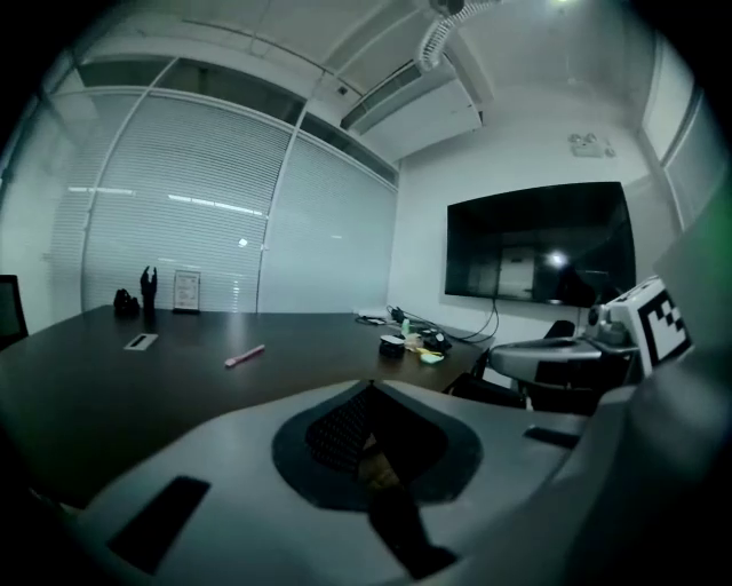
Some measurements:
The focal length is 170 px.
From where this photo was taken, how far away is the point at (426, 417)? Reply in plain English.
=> From the lens, the point at (426, 417) is about 2.4 inches away.
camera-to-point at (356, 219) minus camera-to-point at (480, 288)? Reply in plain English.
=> The depth of the point at (356, 219) exceeds that of the point at (480, 288) by 20.1 inches.
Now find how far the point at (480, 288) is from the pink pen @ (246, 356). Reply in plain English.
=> The real-world distance between the pink pen @ (246, 356) and the point at (480, 288) is approximately 52.1 inches.
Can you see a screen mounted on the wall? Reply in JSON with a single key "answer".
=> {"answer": "yes"}
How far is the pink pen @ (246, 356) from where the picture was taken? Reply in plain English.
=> The pink pen @ (246, 356) sits 18.4 inches from the camera.
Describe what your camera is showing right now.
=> The picture shows a room with a long dark table holding a few items, glass partitions with blinds, and white walls, with grey robot parts in the foreground.
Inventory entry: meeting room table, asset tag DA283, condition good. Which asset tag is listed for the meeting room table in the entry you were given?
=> Asset tag DA283
